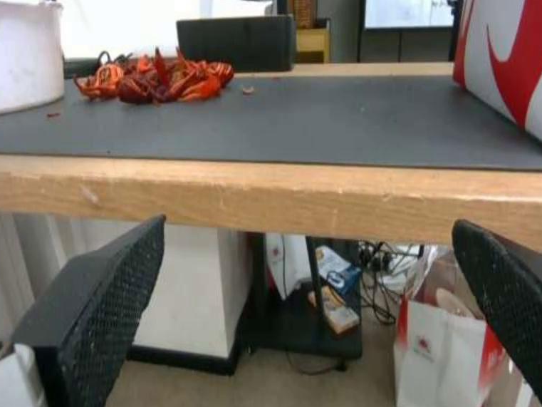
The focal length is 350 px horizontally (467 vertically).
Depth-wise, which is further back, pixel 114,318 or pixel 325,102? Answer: pixel 325,102
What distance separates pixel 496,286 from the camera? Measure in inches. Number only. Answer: 3.8
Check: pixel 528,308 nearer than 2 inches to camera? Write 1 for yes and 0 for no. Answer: 0
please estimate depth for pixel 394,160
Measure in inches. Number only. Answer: 8.7
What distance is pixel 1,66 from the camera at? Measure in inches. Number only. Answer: 15.5
